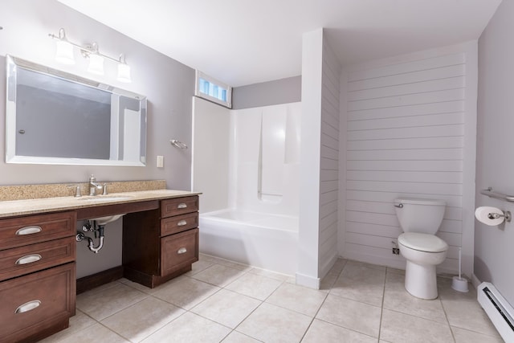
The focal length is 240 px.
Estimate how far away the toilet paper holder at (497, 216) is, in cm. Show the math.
Edge pixels: (487, 216), (511, 216)
Physical size parallel to the image plane ≈ 15.9 cm
Size in pixels = 511 - 487 = 24 px
Depth = focal length * physical size / size in pixels = 240 * 15.9 / 24 = 159.0 cm
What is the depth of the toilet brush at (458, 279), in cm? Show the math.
Edge pixels: (459, 247), (463, 292)
Physical size parallel to the image plane ≈ 39.4 cm
Size in pixels = sqrt((463 - 459)^2 + (292 - 247)^2) = 45 px
Depth = focal length * physical size / size in pixels = 240 * 39.4 / 45 = 210.1 cm
